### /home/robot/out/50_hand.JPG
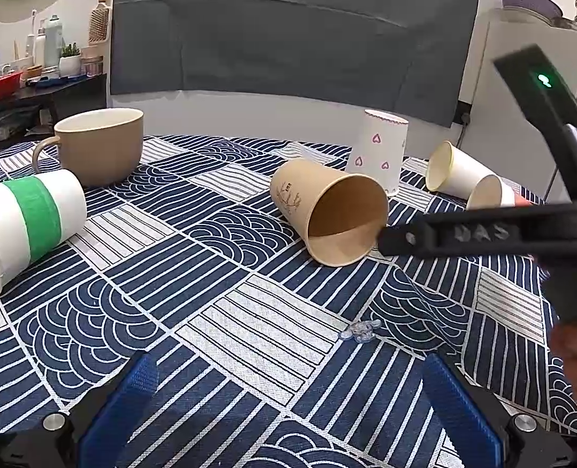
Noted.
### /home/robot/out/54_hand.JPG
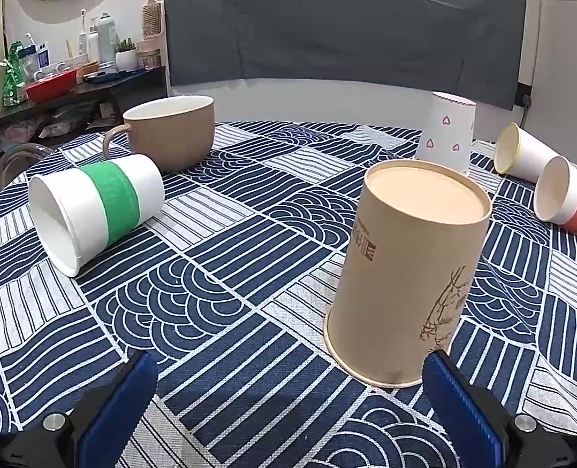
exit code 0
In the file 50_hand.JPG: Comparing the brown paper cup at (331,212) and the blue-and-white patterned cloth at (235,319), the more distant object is the brown paper cup.
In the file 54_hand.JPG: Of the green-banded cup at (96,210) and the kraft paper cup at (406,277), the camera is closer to the kraft paper cup.
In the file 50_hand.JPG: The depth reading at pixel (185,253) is 22.9 centimetres.
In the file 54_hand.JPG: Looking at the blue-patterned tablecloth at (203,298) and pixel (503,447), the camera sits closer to pixel (503,447).
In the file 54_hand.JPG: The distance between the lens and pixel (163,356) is 14.9 centimetres.
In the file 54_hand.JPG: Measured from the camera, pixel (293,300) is 18.5 centimetres away.
